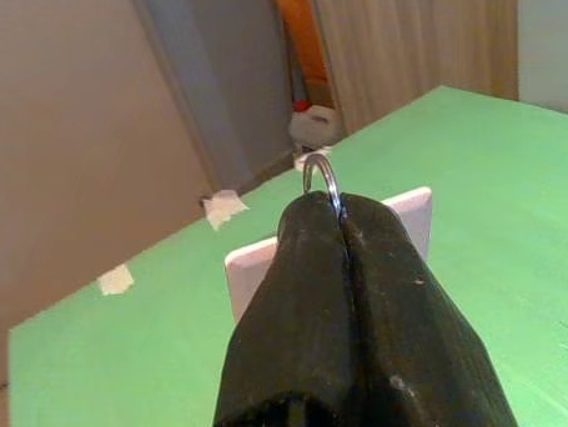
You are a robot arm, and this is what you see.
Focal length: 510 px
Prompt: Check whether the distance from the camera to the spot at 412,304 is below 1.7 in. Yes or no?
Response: No.

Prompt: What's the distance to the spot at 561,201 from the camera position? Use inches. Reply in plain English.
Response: Seen from the camera, the spot at 561,201 lies at a depth of 17.3 in.

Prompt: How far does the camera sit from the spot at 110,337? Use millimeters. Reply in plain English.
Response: Relative to the camera, the spot at 110,337 sits at a depth of 468 mm.

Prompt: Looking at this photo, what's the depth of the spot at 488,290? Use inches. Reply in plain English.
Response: Along the camera's viewing axis, the spot at 488,290 is 15.3 in out.

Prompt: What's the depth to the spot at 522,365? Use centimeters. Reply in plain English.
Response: Seen from the camera, the spot at 522,365 lies at a depth of 33.6 cm.

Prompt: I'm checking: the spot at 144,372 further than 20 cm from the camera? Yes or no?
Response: Yes.

